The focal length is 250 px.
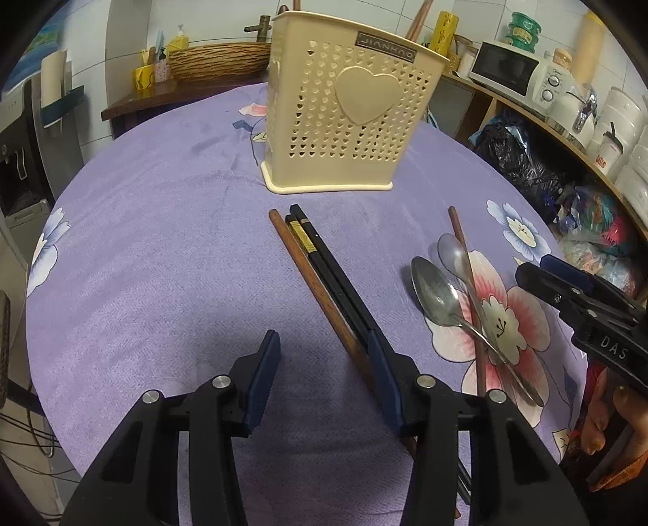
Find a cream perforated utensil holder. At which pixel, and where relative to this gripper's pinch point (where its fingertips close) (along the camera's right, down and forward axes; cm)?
(344, 122), offset (1.6, -15.2, 3.9)

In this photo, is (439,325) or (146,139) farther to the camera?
(146,139)

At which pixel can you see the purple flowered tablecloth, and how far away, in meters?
[162,242], 0.150 meters

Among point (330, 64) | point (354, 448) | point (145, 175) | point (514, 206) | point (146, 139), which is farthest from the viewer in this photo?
point (514, 206)

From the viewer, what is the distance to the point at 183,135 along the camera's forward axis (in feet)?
0.85

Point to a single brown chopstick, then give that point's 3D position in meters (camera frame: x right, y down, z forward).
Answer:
(457, 226), at (0.136, -0.046, 0.227)

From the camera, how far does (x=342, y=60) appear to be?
0.12 m

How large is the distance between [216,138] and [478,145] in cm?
81.9

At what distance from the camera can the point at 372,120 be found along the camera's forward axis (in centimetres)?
17.4

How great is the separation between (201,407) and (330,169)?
200 millimetres

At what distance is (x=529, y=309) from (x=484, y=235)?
0.10 metres

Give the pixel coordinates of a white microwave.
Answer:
(510, 72)

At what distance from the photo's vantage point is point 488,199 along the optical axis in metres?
0.31

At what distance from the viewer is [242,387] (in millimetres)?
79

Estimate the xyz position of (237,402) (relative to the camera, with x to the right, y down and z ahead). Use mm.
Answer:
(-30, 45, 72)

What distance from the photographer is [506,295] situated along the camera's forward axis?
0.614 ft

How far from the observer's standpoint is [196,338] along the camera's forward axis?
11.8 cm

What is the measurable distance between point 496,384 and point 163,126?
50.4 cm

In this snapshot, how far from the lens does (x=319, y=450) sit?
9.6cm

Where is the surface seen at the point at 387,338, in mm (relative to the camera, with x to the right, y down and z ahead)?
(37, 40, 141)

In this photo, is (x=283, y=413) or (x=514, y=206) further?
(x=514, y=206)
